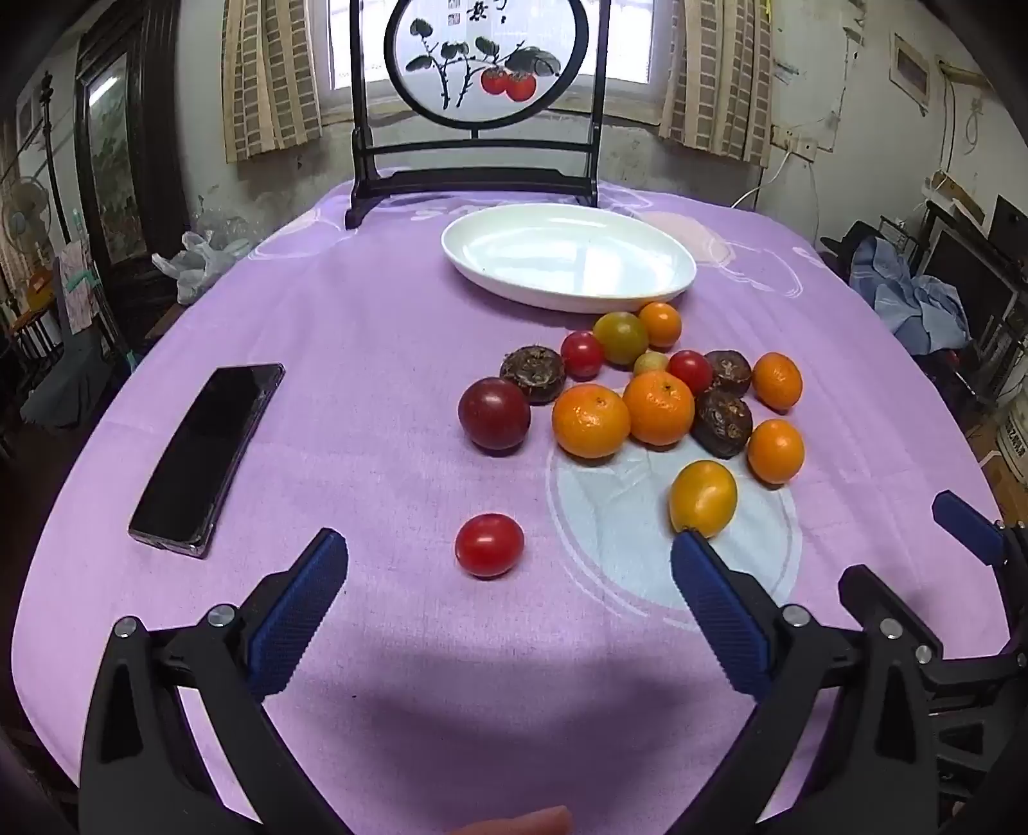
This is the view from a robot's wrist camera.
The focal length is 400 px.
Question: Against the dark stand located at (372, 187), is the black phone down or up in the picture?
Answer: Down.

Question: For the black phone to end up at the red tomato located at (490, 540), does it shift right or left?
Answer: Right.

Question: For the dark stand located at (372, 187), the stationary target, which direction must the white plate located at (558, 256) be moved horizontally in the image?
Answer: Left.

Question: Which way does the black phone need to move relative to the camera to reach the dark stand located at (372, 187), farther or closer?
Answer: Farther.

